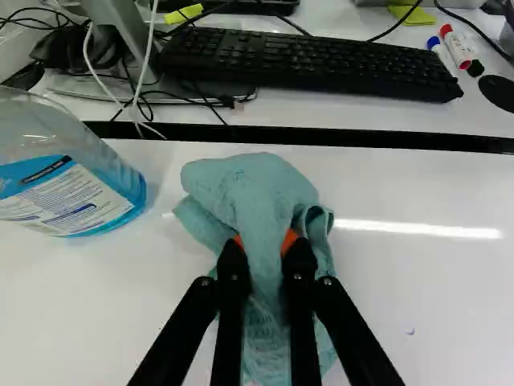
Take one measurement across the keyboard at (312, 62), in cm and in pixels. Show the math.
Physical span ≈ 43.5 cm
Edges: (163, 49), (452, 76)
Span in the image = sqrt((452 - 163)^2 + (76 - 49)^2) = 290 px
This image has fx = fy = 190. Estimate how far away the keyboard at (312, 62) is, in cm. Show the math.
Depth = focal length * physical span / span in the image = 190 * 43.5 / 290 = 28.5 cm
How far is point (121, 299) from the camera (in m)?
0.189
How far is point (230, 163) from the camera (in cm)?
14.4
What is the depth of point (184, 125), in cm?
27.4
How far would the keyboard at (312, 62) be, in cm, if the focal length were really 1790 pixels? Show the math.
Depth = focal length * physical span / span in the image = 1790 * 43.5 / 290 = 268.5 cm
